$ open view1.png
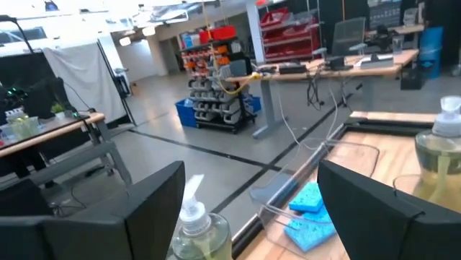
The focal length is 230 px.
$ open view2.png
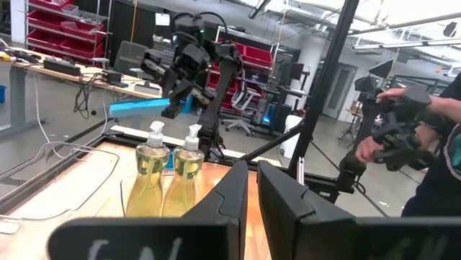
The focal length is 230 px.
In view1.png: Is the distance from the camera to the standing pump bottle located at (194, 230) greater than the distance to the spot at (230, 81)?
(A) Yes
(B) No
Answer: B
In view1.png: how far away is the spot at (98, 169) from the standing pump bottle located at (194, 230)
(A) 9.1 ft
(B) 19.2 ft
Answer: A
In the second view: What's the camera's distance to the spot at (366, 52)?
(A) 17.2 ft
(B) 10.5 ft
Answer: A
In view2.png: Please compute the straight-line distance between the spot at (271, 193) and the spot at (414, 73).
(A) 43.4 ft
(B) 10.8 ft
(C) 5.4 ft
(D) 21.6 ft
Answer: D
